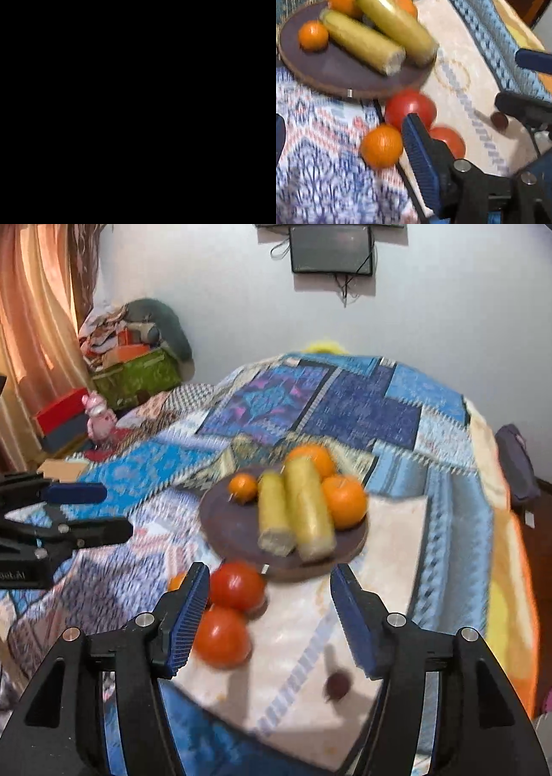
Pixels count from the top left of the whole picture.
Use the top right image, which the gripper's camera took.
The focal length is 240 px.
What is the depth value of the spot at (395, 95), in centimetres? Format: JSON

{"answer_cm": 22.4}

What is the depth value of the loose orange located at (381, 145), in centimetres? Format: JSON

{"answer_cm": 19.5}

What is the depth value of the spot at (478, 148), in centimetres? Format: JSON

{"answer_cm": 25.4}

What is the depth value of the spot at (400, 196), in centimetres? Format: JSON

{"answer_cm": 20.2}

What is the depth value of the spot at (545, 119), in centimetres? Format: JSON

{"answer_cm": 13.4}

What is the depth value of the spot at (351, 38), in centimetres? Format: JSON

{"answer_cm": 25.2}

